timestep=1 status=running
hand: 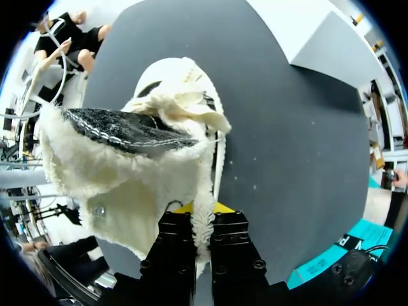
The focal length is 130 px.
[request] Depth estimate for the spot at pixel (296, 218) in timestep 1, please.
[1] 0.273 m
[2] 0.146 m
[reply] [2] 0.146 m
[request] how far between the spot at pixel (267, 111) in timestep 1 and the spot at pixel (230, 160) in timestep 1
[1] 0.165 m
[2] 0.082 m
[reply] [2] 0.082 m
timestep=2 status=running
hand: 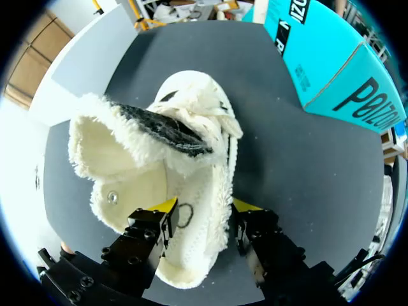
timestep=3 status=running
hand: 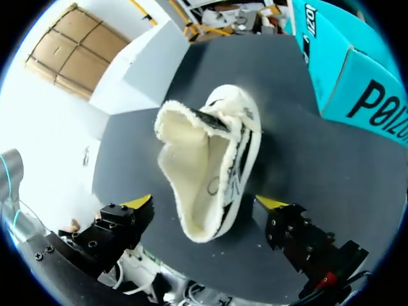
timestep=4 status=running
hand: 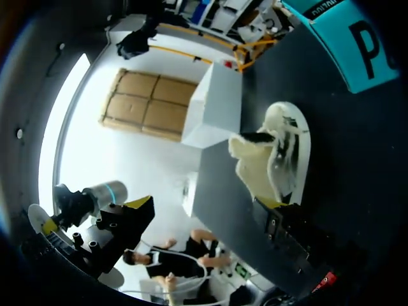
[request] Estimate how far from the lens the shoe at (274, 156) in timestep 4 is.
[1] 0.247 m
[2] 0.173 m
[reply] [2] 0.173 m
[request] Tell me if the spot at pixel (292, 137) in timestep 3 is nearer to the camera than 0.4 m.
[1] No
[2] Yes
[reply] [2] Yes
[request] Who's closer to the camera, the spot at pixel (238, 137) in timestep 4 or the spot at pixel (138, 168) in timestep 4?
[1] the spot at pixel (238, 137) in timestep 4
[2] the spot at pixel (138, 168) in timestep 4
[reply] [1] the spot at pixel (238, 137) in timestep 4
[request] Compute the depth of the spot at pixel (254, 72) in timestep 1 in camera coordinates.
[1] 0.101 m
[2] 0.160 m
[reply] [2] 0.160 m
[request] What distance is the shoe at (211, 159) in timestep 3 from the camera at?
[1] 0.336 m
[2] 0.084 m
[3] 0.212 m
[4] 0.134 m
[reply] [3] 0.212 m
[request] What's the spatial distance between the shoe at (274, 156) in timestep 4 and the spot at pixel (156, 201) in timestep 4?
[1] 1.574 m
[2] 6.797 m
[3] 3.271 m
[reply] [1] 1.574 m
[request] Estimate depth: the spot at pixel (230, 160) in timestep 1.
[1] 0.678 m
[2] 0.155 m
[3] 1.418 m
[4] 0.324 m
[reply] [2] 0.155 m
